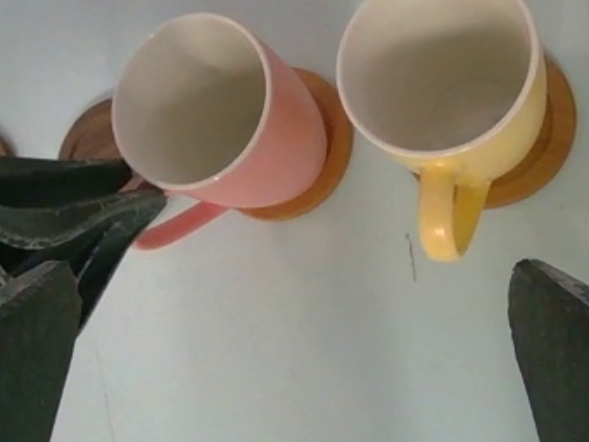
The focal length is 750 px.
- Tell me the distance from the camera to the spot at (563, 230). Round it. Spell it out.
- Fourteen inches
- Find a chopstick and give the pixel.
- Not in the image
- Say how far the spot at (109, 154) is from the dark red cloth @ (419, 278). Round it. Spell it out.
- Not in frame
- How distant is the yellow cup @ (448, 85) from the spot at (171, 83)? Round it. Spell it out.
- Five inches
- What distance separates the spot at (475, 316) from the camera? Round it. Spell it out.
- Fifteen inches
